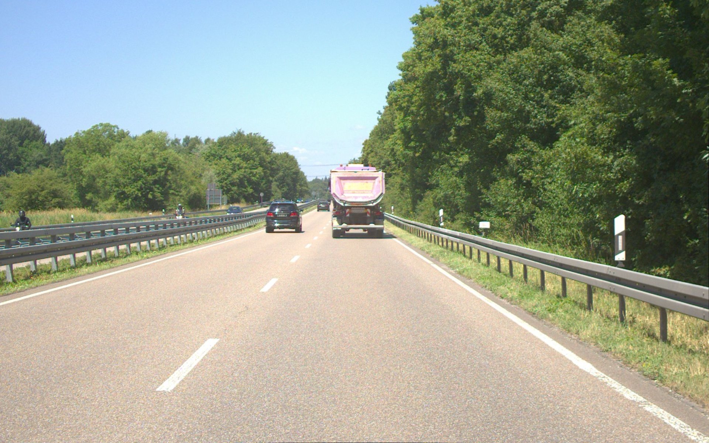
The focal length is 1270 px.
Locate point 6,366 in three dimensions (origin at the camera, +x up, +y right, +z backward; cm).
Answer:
(-137, -318, -1163)

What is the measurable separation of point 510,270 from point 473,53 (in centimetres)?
1987

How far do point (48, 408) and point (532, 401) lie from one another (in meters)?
3.67

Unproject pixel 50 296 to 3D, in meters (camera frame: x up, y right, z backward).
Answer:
(-1.26, -4.79, -20.05)

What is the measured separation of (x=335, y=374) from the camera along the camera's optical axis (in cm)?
1123

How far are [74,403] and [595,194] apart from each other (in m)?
18.2

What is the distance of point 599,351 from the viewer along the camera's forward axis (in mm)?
13287

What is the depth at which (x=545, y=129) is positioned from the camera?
122 feet

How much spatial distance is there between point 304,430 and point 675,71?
32.3 feet

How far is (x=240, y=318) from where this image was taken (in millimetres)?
16724

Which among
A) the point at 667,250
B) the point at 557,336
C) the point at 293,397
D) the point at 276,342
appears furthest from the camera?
the point at 667,250

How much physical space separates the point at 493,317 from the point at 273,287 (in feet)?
21.3

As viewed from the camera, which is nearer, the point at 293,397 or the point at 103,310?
the point at 293,397

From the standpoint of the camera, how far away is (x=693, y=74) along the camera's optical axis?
19.3 m

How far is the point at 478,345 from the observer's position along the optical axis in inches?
544

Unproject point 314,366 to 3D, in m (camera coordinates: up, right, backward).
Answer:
(-1.39, -0.35, -11.83)

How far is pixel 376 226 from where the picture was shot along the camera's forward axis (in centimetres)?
5865

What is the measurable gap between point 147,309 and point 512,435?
10.5 metres

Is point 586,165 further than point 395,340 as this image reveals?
Yes

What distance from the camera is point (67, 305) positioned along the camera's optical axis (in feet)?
61.2

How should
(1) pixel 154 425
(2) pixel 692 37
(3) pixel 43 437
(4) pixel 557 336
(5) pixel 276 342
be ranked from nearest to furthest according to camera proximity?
(3) pixel 43 437 → (1) pixel 154 425 → (5) pixel 276 342 → (4) pixel 557 336 → (2) pixel 692 37

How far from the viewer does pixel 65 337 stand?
1425 cm

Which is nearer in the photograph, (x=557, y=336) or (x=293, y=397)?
(x=293, y=397)
